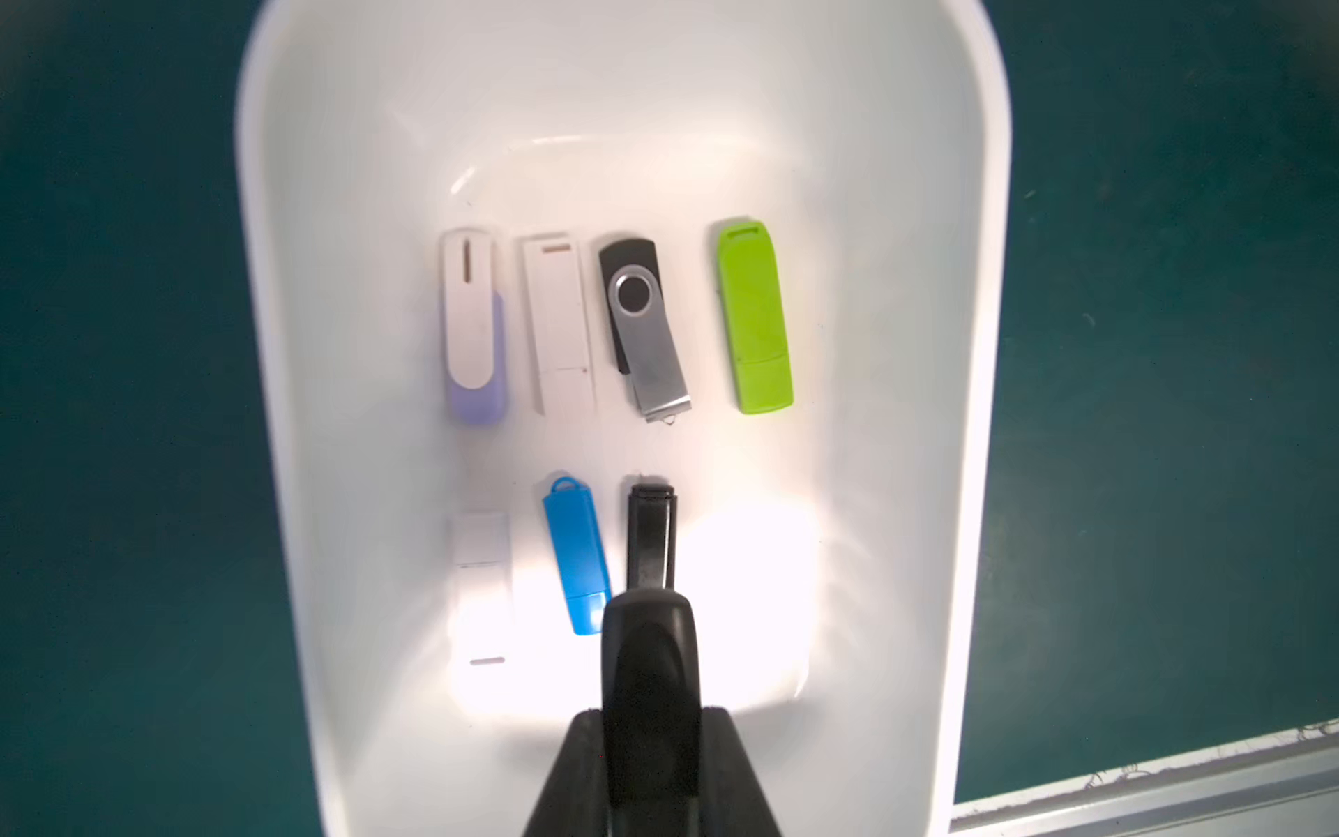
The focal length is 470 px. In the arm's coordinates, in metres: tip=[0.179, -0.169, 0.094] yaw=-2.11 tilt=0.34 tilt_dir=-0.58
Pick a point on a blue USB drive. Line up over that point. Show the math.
Blue USB drive: at (569, 507)
Spot straight below the gripper: (663, 703)
Offset right in the image ≈ -0.033 m
Offset up in the image ≈ 0.018 m
Image right, in the arm's axes = (cos(yaw), sin(yaw)) = (cos(-2.11), sin(-2.11)) = (-0.513, -0.858)
Image up, in the arm's axes = (-sin(yaw), cos(yaw)) = (0.858, -0.513)
Move = offset right · image right + offset up · image up = -0.033 · (-0.513, -0.858) + 0.018 · (0.858, -0.513) = (0.032, 0.019) m
Goal = tip + move = (0.179, -0.169) + (0.032, 0.019) = (0.211, -0.150) m
Length of the move = √(0.032² + 0.019²) = 0.037 m
Lined up before moving (within 0.02 m)? 0.037 ≥ 0.02, so no
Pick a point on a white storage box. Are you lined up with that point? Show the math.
White storage box: at (597, 120)
Spot straight below the gripper: (663, 703)
Offset right in the image ≈ -0.018 m
Offset up in the image ≈ 0.134 m
Image right, in the arm's axes = (cos(yaw), sin(yaw)) = (cos(-2.11), sin(-2.11)) = (-0.513, -0.858)
Image up, in the arm's axes = (-sin(yaw), cos(yaw)) = (0.858, -0.513)
Move = offset right · image right + offset up · image up = -0.018 · (-0.513, -0.858) + 0.134 · (0.858, -0.513) = (0.124, -0.053) m
Goal = tip + move = (0.179, -0.169) + (0.124, -0.053) = (0.303, -0.222) m
Length of the move = √(0.124² + (-0.053)²) = 0.135 m
Lined up (within 0.02 m)? 0.135 ≥ 0.02, so no
